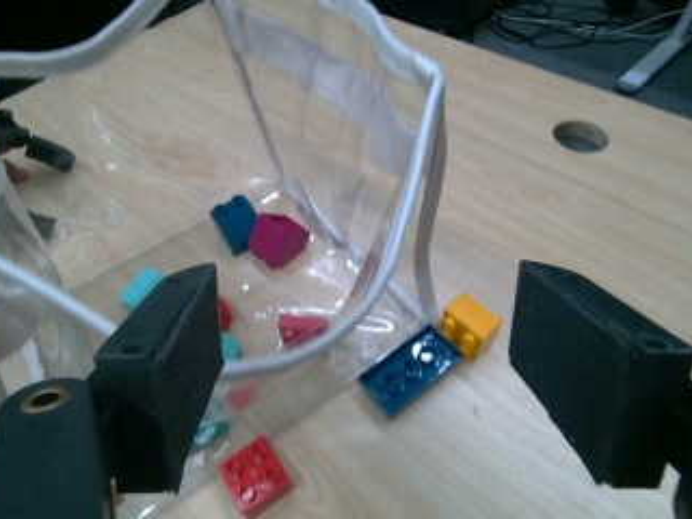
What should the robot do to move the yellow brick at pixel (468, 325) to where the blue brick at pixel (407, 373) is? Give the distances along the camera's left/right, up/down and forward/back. 37 mm to the left, 31 mm down, 5 mm forward
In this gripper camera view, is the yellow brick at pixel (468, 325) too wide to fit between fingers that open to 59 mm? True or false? false
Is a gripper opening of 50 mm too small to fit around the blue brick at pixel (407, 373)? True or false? false
